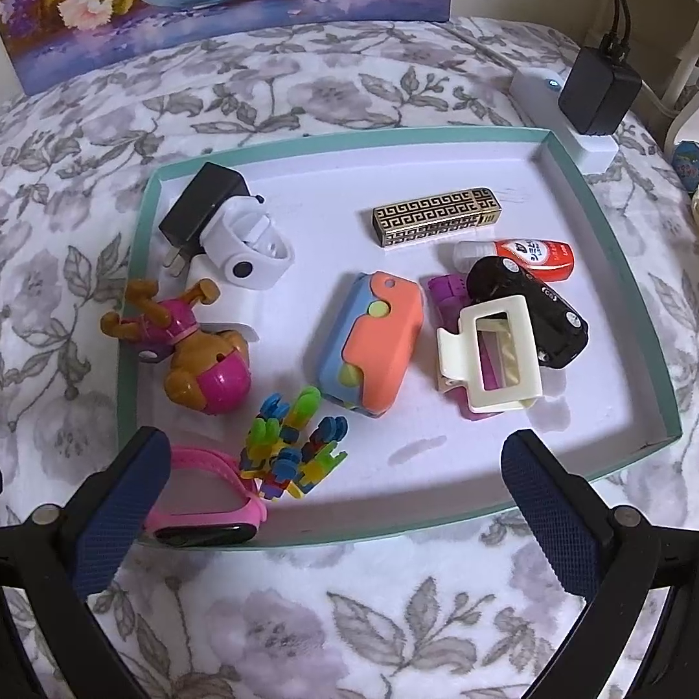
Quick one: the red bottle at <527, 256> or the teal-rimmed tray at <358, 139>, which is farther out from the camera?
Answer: The teal-rimmed tray
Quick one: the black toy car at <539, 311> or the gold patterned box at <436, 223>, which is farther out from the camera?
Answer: The gold patterned box
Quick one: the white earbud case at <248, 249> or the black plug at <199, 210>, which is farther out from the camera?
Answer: The black plug
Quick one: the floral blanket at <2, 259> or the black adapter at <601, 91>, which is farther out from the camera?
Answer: The floral blanket
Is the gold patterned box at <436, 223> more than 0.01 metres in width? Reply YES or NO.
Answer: YES
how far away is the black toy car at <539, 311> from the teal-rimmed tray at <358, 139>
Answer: 15.9 centimetres
